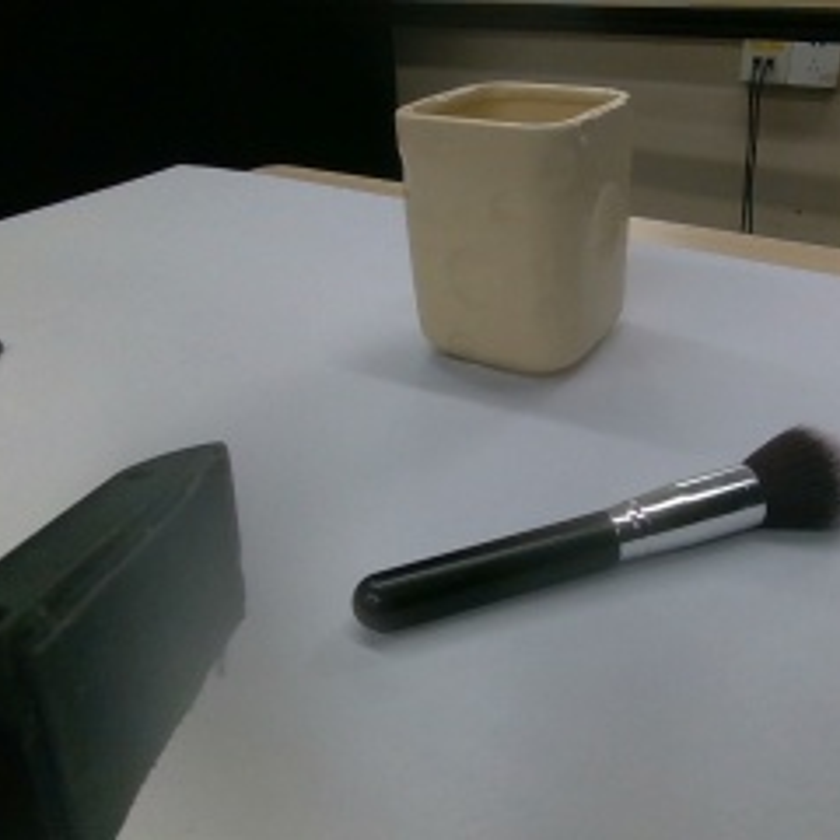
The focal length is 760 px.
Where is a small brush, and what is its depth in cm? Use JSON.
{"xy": [785, 491], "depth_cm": 24.2}
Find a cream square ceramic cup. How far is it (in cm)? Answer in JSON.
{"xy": [516, 148], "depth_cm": 27.9}
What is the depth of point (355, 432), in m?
0.306
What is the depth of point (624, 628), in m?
0.218
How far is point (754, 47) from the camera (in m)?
1.325
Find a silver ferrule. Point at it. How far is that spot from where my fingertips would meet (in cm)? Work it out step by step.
Where the fingertips would meet: at (593, 476), depth ≈ 11.2 cm
Silver ferrule: at (708, 505), depth ≈ 23.9 cm
Forward = object depth - fingertip depth = 23.9 - 11.2 = 12.7 cm
Right of the fingertips ≈ 4.6 cm
Down from the fingertips ≈ 1.9 cm
Total distance = √(forward² + right² + down²) = √(12.7² + 4.6² + 1.9²) = 13.6 cm
